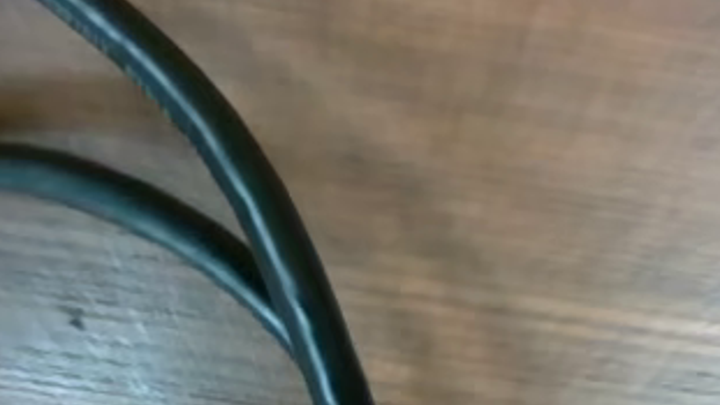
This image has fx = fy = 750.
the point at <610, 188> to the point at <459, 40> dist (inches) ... 1.0
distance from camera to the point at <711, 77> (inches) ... 3.3
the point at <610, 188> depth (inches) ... 3.5
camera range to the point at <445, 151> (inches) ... 3.5
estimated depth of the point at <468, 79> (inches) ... 3.4
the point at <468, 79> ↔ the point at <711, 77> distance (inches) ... 1.1
